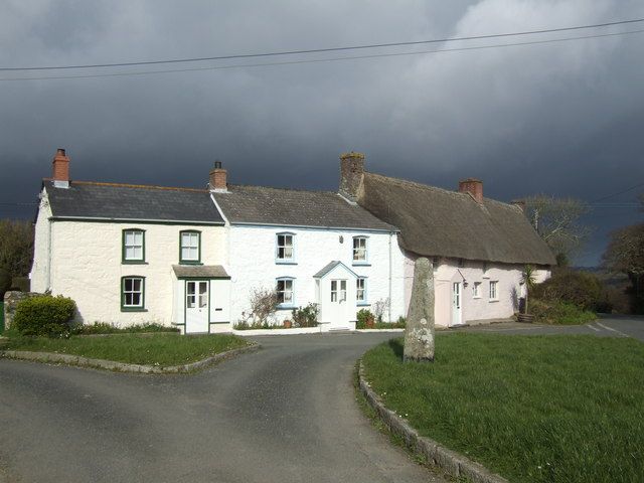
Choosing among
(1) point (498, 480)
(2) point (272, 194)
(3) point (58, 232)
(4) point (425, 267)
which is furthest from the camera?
(2) point (272, 194)

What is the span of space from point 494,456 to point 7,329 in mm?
20576

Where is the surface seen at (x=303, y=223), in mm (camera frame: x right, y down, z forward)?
(-856, -810, 28984)

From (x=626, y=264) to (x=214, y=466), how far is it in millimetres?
45595

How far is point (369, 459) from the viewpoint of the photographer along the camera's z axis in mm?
7758

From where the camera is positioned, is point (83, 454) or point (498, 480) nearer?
point (498, 480)

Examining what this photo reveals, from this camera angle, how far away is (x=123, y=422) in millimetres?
9484

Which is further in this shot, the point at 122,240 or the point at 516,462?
the point at 122,240

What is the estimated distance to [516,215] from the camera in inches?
1876

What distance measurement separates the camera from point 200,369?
14.6 metres

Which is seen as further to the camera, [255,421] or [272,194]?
[272,194]

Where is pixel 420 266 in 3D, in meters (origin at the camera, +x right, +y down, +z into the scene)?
(2.14, 0.54, 13.78)

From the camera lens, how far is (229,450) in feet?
26.3

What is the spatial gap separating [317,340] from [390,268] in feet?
29.4

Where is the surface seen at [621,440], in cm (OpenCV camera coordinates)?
(326, 216, 686)

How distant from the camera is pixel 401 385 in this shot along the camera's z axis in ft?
35.0

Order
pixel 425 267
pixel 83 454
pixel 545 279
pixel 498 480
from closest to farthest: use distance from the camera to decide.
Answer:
pixel 498 480
pixel 83 454
pixel 425 267
pixel 545 279

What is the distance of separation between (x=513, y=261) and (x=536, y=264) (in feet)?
13.4

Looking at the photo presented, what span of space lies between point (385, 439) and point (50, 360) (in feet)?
36.6

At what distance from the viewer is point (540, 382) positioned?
1070 centimetres

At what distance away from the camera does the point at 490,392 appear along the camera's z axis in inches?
383

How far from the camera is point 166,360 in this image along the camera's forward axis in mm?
14859

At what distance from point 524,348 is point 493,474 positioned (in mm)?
10264
